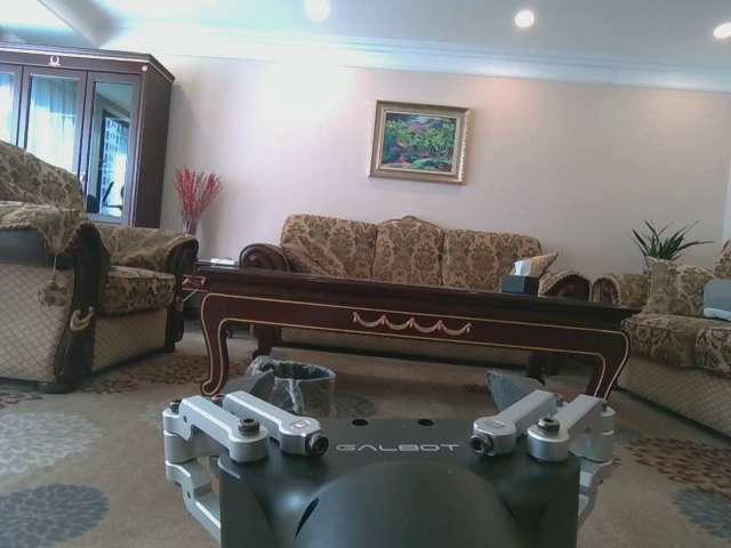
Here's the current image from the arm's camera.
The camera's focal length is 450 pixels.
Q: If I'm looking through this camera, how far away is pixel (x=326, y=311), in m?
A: 1.729 meters
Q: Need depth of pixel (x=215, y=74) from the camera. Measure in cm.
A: 381.3 centimeters
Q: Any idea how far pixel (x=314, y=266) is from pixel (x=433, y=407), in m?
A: 1.319 meters
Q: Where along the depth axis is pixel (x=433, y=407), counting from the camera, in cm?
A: 188.0 centimeters
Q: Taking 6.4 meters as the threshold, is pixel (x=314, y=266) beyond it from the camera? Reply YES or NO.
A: NO
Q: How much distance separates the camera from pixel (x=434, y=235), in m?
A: 3.492 meters
